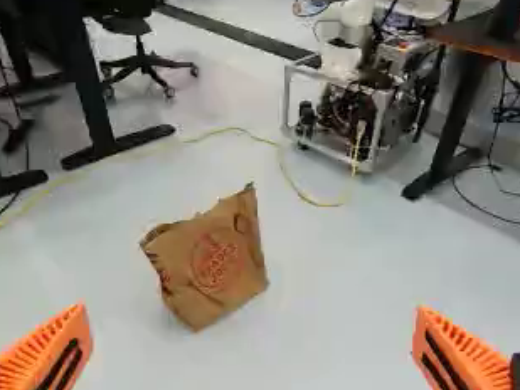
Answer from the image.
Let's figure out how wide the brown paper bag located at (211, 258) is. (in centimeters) 33.0 cm.
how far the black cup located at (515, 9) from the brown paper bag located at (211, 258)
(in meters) 1.164 m.
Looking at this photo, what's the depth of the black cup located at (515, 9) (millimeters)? 1185 mm.
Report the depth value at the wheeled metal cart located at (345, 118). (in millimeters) 1780 mm.
